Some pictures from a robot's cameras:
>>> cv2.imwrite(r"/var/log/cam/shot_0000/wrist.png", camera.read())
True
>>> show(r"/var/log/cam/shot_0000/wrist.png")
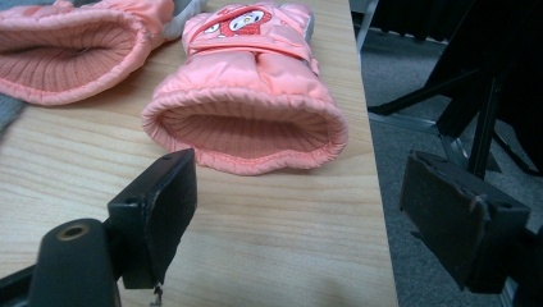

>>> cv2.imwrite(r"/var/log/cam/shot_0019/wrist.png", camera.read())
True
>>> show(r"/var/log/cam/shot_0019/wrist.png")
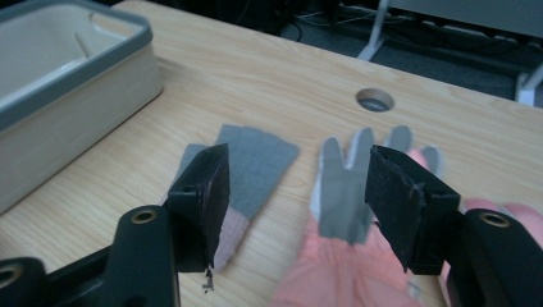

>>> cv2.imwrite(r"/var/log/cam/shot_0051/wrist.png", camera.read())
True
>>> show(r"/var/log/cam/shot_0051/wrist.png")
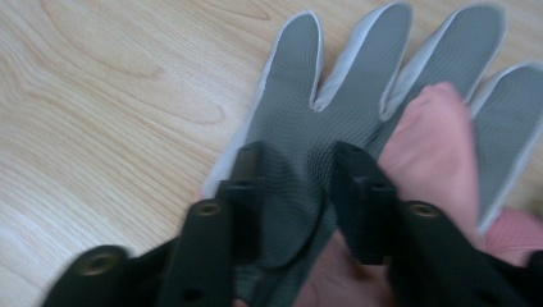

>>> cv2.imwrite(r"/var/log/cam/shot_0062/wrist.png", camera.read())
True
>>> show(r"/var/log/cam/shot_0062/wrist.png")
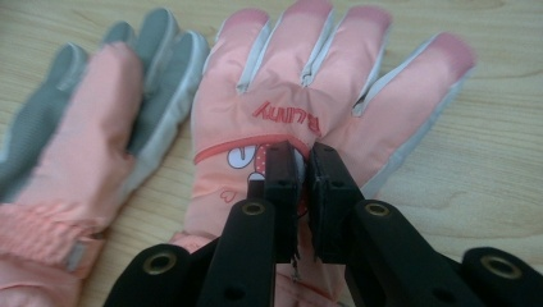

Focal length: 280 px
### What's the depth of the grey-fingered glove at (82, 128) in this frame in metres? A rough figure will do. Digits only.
0.14

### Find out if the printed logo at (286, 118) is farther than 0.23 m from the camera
No.

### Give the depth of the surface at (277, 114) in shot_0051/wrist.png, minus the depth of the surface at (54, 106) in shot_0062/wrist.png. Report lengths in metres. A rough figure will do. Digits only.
-0.06

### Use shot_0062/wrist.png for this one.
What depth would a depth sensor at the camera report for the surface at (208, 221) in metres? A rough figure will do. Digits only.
0.12

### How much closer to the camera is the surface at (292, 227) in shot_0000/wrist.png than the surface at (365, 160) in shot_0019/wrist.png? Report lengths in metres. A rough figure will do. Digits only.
0.13

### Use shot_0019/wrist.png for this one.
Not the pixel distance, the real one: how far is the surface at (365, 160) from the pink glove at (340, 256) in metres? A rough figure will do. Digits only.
0.11

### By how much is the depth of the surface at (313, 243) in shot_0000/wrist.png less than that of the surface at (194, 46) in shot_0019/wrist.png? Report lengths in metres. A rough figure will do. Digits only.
0.32

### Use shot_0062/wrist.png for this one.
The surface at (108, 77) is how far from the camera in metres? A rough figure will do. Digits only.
0.15

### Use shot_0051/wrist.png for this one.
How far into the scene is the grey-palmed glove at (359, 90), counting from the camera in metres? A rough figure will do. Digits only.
0.11

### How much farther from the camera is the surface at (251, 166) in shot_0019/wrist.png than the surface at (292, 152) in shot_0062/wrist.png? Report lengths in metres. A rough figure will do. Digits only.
0.18

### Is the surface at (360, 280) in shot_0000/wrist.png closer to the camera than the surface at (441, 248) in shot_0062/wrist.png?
Yes.

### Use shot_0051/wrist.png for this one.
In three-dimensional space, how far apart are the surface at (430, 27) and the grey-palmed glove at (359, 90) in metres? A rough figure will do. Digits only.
0.08

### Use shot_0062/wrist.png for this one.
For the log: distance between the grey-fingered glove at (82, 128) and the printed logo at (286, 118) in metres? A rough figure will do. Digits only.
0.11

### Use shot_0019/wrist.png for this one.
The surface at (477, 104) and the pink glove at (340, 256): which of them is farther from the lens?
surface at (477, 104)

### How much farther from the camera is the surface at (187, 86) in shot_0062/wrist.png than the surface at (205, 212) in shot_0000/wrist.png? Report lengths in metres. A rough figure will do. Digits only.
0.04

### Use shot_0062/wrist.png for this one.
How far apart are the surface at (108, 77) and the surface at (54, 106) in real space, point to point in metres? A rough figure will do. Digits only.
0.05

